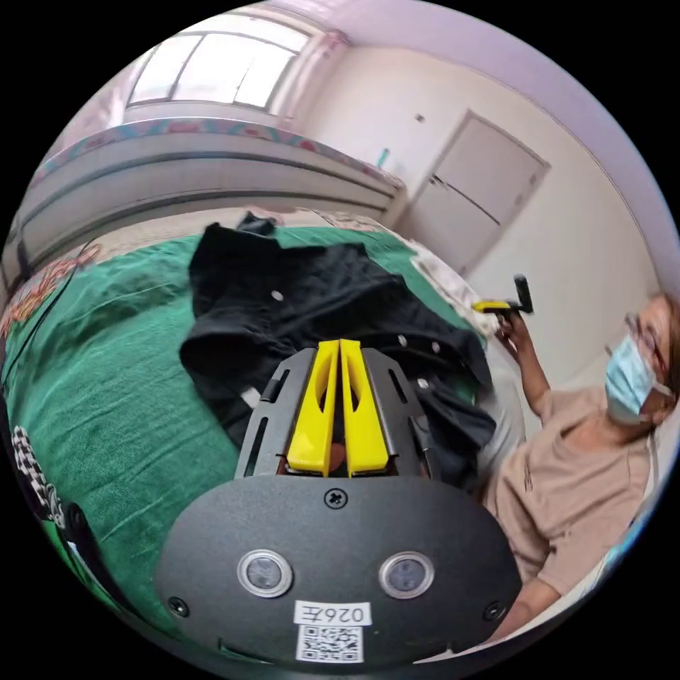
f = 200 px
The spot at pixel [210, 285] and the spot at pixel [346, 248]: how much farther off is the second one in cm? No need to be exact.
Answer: Around 39 cm.
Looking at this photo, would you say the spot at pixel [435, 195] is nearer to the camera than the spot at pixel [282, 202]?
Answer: No.
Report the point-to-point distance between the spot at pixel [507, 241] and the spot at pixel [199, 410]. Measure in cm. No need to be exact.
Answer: Around 325 cm.
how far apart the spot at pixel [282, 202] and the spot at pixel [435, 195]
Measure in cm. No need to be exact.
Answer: Around 212 cm.
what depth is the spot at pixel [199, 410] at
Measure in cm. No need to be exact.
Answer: Around 25 cm.
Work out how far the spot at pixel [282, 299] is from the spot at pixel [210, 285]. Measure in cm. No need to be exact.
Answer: Around 17 cm.
